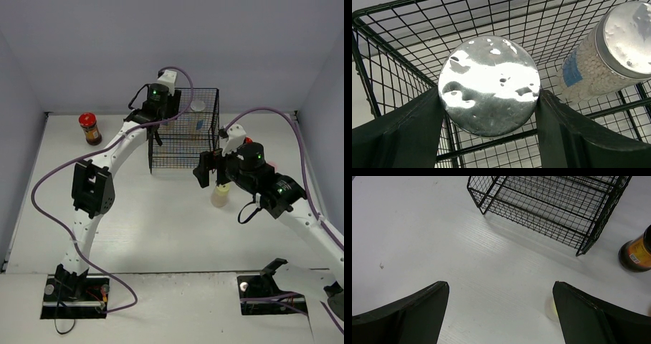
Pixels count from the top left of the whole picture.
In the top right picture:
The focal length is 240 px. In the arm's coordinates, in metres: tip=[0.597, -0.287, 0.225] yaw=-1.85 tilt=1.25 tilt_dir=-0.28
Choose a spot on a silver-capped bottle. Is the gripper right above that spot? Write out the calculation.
Silver-capped bottle: at (489, 80)
Going straight down, the gripper lands at: (489, 94)
Error right in the image ≈ 0.001 m
Error up in the image ≈ 0.001 m
Image right, in the arm's axes = (cos(yaw), sin(yaw)) = (cos(-1.85), sin(-1.85)) = (-0.276, -0.961)
Image up, in the arm's axes = (-sin(yaw), cos(yaw)) = (0.961, -0.276)
Move = error right · image right + error up · image up = 0.001 · (-0.276, -0.961) + 0.001 · (0.961, -0.276) = (0.001, -0.001) m
Target = tip + move = (0.597, -0.287) + (0.001, -0.001) = (0.598, -0.288) m
Distance to move = √(0.001² + (-0.001)²) = 0.001 m
Lined up (within 0.02 m)? 0.001 < 0.02, so yes
